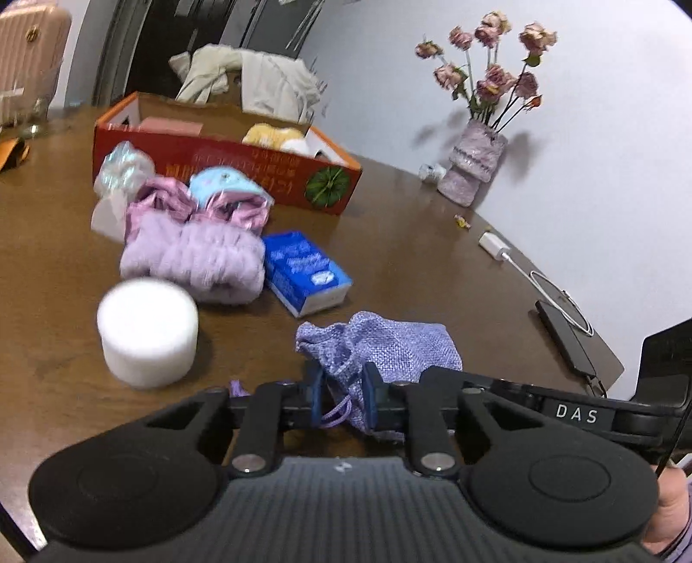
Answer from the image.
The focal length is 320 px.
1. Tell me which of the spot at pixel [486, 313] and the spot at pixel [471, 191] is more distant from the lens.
The spot at pixel [471, 191].
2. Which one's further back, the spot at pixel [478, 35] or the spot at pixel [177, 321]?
The spot at pixel [478, 35].
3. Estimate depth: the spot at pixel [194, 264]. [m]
0.190m.
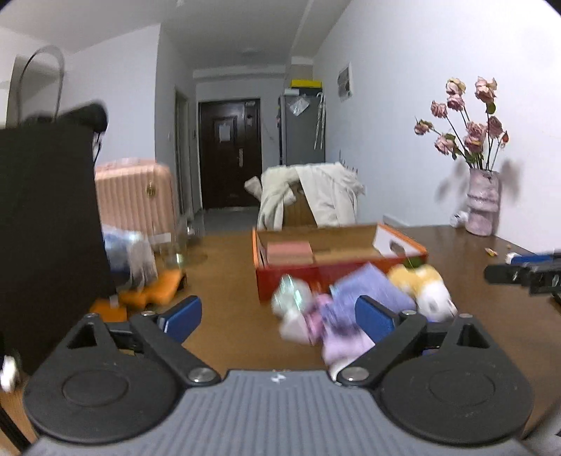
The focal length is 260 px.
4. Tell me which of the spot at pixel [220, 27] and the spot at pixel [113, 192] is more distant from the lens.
The spot at pixel [220, 27].
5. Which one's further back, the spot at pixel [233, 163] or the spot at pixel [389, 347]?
The spot at pixel [233, 163].
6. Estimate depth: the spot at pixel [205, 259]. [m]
0.631m.
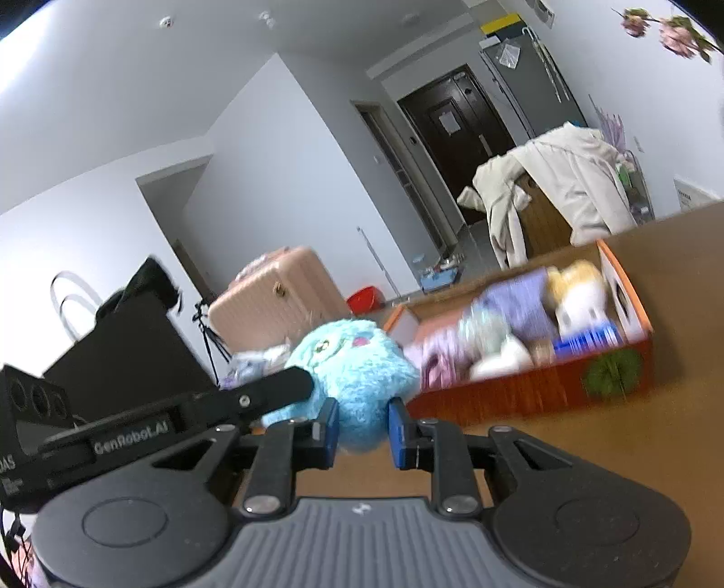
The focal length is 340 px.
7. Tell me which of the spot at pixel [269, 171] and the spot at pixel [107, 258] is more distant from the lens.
The spot at pixel [269, 171].
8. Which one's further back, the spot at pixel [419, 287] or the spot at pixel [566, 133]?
The spot at pixel [419, 287].
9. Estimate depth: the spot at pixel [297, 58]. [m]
2.458m.
